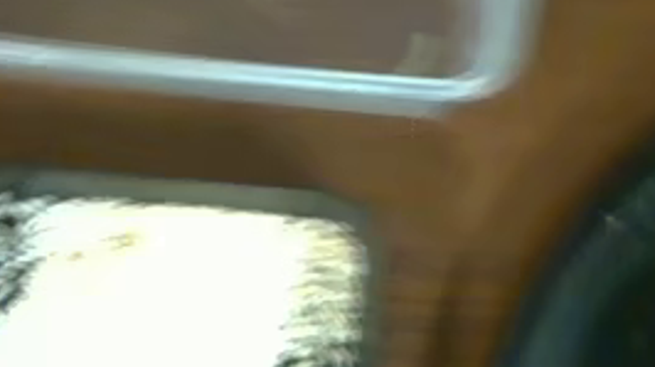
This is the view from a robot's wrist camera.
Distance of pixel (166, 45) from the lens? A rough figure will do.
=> About 0.33 metres.
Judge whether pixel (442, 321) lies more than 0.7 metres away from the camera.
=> Nope.
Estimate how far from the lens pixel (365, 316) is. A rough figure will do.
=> About 0.31 metres.
